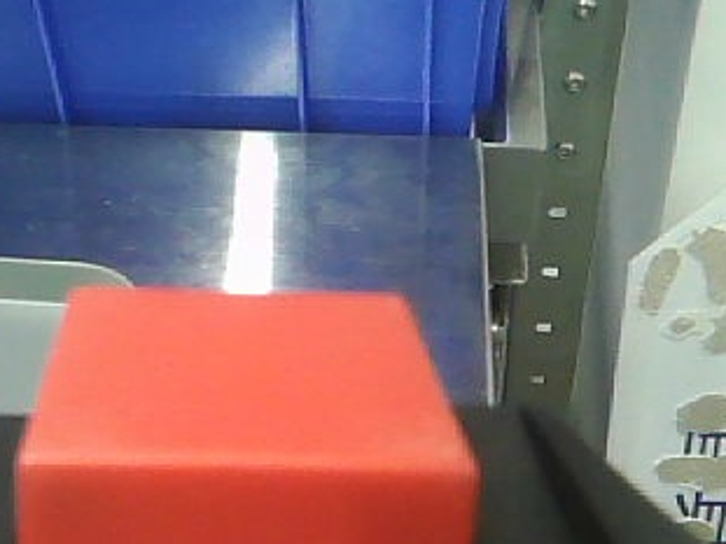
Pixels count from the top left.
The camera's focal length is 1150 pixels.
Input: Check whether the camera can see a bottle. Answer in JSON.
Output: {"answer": false}
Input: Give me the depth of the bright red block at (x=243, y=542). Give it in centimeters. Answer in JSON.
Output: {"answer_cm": 8.4}
